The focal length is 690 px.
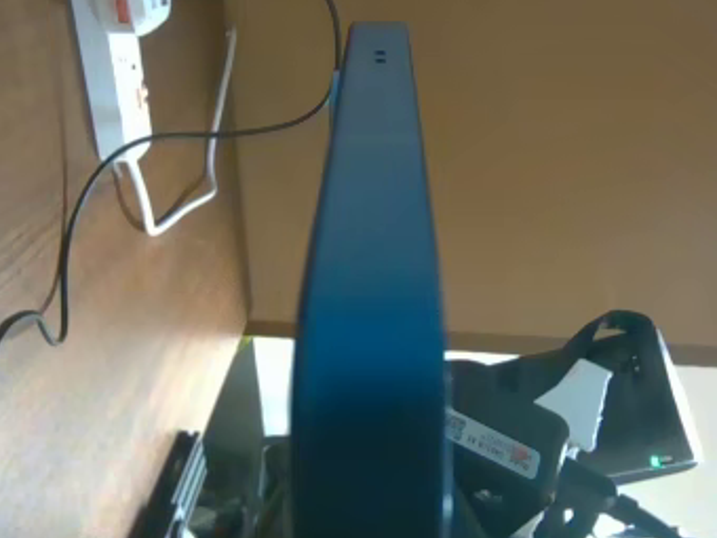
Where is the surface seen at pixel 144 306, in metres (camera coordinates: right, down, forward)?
(-0.198, 0.034, 0.648)

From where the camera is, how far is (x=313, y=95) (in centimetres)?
89.0

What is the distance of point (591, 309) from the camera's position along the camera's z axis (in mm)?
995

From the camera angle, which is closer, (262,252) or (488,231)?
(488,231)

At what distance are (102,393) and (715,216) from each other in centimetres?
80.0

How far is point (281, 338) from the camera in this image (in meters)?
1.072

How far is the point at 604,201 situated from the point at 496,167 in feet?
0.513

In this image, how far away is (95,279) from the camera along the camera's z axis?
0.548 meters

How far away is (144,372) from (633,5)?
0.695m

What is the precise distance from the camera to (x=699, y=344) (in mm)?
1005

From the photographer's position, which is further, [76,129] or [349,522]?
[76,129]

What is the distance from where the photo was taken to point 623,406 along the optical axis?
26.4 centimetres

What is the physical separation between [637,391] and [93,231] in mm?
426

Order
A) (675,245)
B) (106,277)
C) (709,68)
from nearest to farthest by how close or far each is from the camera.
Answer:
(106,277)
(709,68)
(675,245)

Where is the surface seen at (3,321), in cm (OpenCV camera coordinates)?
(-21.6, 3.2, 42.6)

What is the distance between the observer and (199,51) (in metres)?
0.775

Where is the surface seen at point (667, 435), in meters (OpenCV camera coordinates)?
(0.119, 0.064, 0.261)

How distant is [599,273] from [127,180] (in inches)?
26.17

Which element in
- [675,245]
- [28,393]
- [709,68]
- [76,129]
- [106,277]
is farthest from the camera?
[675,245]

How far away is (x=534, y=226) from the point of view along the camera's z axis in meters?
0.944

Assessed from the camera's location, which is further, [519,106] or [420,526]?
[519,106]

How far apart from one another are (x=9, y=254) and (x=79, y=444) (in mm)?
170

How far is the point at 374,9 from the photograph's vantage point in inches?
32.79
